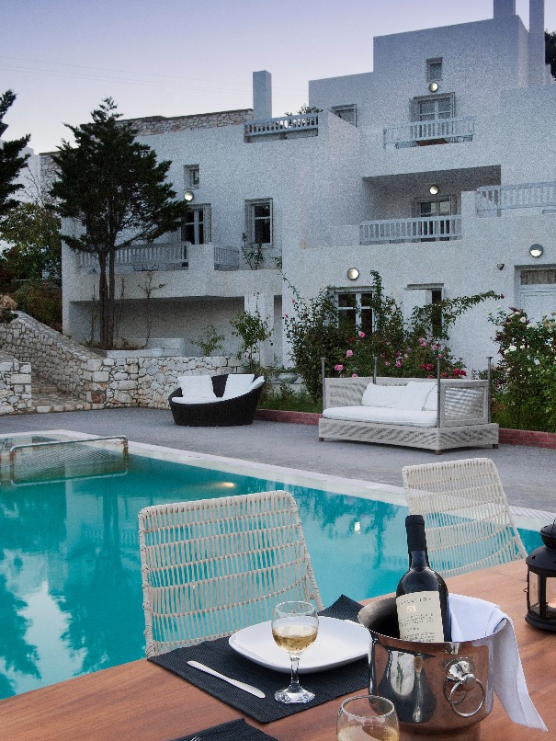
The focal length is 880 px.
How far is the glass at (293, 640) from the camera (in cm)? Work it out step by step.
Edge pixels: (294, 601), (294, 703)
True size ≈ 17.2 cm
Size in pixels = 703 − 601 = 102 px
Depth = focal length × true size / size in pixels = 880 × 17.2 / 102 = 148.4 cm
